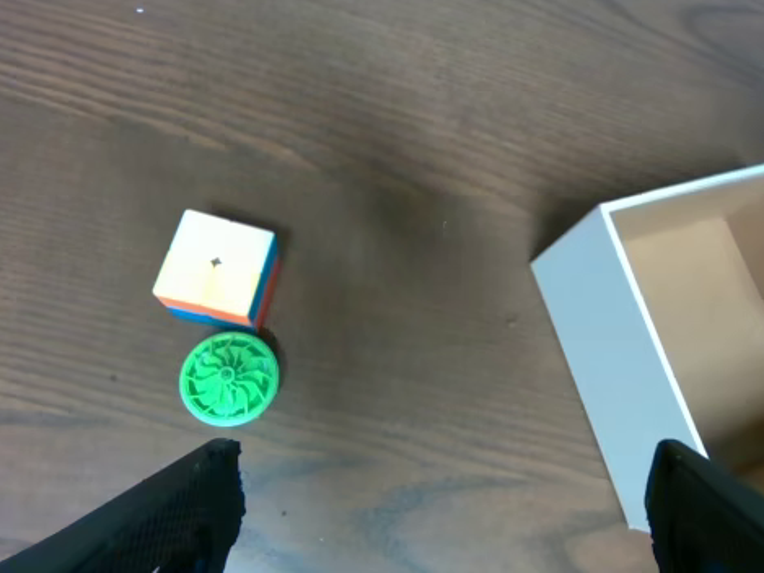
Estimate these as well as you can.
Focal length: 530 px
Test item: indicate whether the green disc is located left or right of the gripper. Tell me briefly.
Hmm, left.
how far r the fingers from the small colour cube
In centimetres, please. Tell me briefly.
21.9 cm away.
